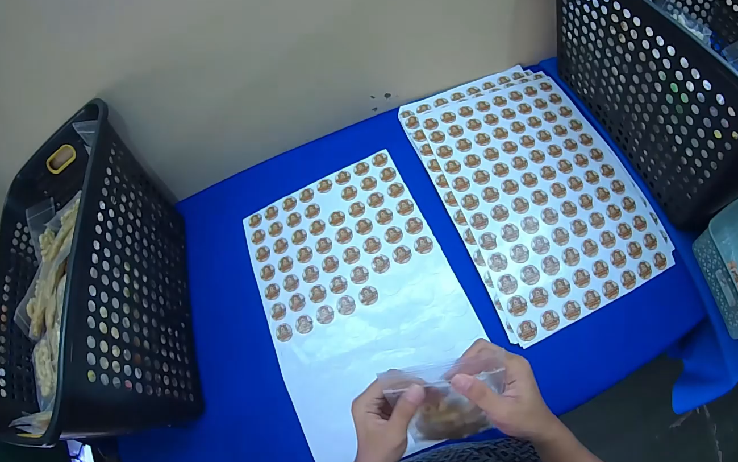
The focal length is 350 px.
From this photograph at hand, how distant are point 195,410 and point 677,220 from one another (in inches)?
34.63

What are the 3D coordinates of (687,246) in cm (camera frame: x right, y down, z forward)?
(54.0, 3.4, 40.9)

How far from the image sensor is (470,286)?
1.674ft

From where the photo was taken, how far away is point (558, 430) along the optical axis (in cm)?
23.6

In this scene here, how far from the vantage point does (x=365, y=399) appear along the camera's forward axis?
273 millimetres

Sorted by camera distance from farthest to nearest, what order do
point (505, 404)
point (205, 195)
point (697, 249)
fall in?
point (205, 195)
point (697, 249)
point (505, 404)

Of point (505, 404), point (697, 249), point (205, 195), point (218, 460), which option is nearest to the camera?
point (505, 404)

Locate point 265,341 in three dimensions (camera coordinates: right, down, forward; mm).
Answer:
(-177, 187, 554)

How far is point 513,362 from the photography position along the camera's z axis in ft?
0.824

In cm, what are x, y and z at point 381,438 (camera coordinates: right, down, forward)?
(0.7, 17.5, 25.7)

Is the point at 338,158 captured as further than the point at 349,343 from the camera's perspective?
Yes

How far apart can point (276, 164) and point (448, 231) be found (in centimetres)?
36.4

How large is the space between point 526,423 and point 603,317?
30.7 centimetres

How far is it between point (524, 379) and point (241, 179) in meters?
0.616

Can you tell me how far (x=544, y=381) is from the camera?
42.1 centimetres

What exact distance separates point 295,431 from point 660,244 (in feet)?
2.223

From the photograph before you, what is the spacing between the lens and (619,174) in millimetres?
513

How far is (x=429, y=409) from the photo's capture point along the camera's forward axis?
0.286 meters

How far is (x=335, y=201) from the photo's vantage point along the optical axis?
638 mm

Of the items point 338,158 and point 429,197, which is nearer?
point 429,197

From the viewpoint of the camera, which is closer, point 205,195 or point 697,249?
point 697,249

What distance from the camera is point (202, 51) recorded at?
0.538 metres

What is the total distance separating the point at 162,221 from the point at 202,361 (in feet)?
0.888
